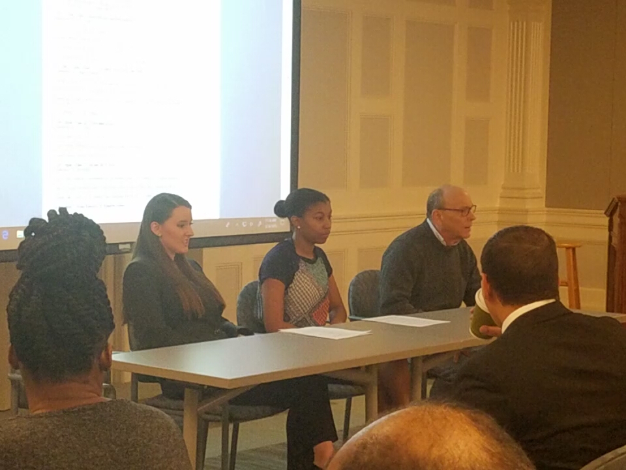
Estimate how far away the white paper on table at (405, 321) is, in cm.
429.7
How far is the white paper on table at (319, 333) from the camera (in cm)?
393.2
